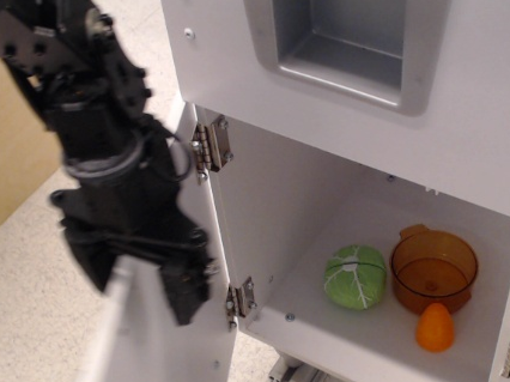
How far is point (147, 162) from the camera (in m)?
0.382
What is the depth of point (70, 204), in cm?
40.8
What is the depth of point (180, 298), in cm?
40.3
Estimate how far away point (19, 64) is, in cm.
32.5
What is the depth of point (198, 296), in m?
0.428
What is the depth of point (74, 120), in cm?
34.2
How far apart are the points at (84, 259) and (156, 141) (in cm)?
9.2
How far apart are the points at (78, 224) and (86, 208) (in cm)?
1.7
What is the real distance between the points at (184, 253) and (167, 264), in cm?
1.1
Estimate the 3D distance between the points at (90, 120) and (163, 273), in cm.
9.4
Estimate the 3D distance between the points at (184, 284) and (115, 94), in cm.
11.2
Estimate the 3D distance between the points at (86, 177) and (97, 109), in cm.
3.7
